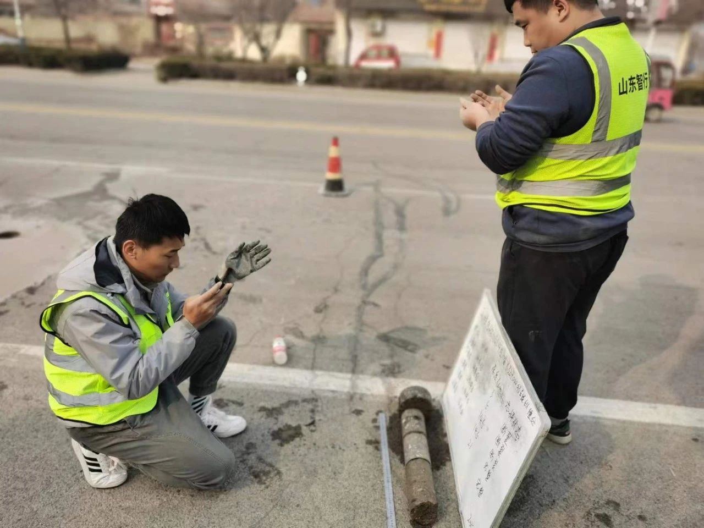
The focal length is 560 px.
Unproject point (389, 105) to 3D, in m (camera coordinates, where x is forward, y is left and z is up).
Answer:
(16.09, -1.09, 4.56)

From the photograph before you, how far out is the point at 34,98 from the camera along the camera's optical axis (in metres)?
13.4

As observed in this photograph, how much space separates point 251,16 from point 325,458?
30.1m

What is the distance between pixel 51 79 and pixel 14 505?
19.6 meters

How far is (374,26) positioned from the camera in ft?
98.2

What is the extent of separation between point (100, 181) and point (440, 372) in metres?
5.28

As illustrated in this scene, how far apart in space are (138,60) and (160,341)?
119ft

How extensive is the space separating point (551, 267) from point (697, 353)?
7.16 ft

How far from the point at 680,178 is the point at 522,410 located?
8.24 m

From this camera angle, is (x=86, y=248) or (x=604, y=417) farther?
(x=86, y=248)

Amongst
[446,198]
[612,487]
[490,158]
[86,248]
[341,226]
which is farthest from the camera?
[446,198]

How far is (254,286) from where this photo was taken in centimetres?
435

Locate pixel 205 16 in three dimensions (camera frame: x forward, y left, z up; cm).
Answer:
(3562, 931, 1580)

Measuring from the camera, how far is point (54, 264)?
178 inches

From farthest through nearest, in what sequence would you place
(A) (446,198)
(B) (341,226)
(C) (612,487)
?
(A) (446,198), (B) (341,226), (C) (612,487)

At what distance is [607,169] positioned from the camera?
2.09 meters

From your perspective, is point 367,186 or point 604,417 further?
point 367,186

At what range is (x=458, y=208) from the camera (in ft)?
21.7

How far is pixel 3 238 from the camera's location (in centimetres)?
500

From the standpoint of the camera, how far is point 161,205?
2.13 metres

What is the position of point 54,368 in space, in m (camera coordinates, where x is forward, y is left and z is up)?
(2.22, 1.18, -0.41)

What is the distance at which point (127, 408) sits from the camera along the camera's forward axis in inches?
88.2

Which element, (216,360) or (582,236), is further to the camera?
(216,360)
